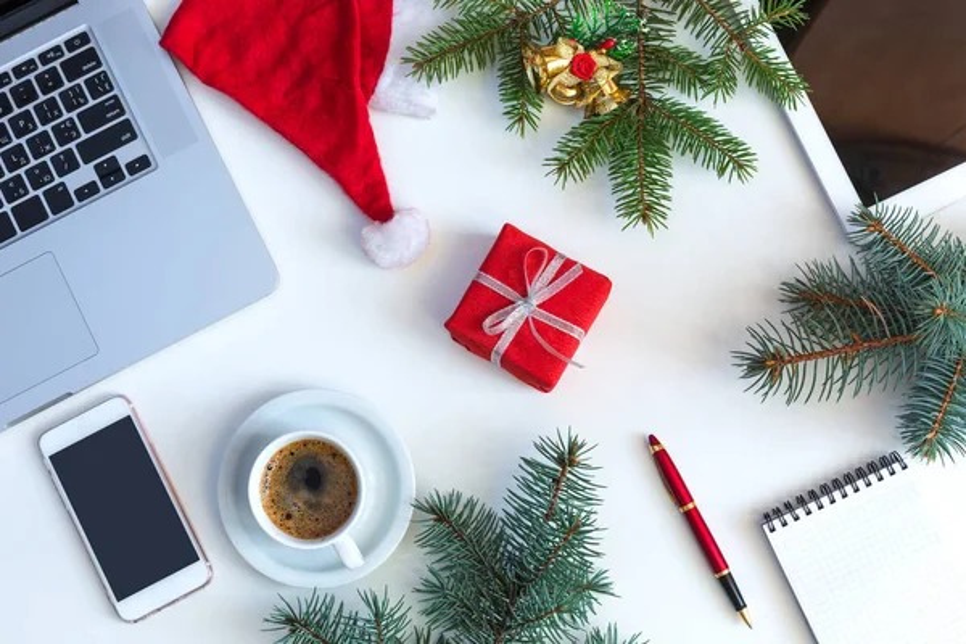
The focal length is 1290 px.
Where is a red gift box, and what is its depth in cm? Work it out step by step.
Position in the image: (528, 308)
Edge pixels: (491, 361), (564, 256)
Apparent span = sqrt((564 - 491)**2 + (361 - 256)**2) = 128 px
Physical span ~ 8.2 cm
Distance = focal length * physical span / apparent span = 1290 * 8.2 / 128 = 82.6 cm
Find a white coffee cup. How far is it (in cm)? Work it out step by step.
Position in the image: (293, 541)
Edge pixels: (264, 448), (359, 567)
Apparent span = sqrt((359 - 264)**2 + (567 - 448)**2) = 152 px
Physical span ~ 9.4 cm
Distance = focal length * physical span / apparent span = 1290 * 9.4 / 152 = 79.8 cm
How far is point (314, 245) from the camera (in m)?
0.87
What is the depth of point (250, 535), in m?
0.84
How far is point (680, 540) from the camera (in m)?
0.85
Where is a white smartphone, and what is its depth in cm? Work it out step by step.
Position in the image: (124, 509)
Edge pixels: (81, 414), (169, 604)
Apparent span = sqrt((169 - 81)**2 + (604 - 414)**2) = 209 px
Physical span ~ 13.7 cm
Distance = focal length * physical span / apparent span = 1290 * 13.7 / 209 = 84.6 cm
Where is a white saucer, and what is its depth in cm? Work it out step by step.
Position in the image: (372, 462)
Edge pixels: (240, 554), (388, 427)
Apparent span = sqrt((388 - 240)**2 + (554 - 427)**2) = 195 px
Physical span ~ 12.8 cm
Distance = focal length * physical span / apparent span = 1290 * 12.8 / 195 = 84.7 cm
